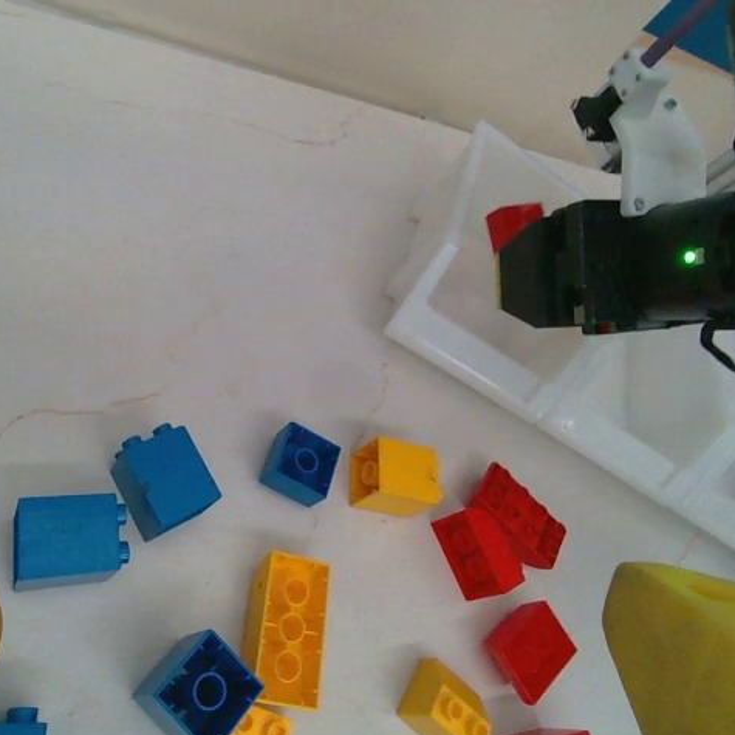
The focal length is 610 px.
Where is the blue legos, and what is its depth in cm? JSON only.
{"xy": [166, 480], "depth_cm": 26.7}
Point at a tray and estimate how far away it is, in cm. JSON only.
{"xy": [461, 333], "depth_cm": 37.9}
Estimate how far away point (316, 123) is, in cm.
47.7
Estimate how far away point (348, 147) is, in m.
0.482
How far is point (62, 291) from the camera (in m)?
0.320
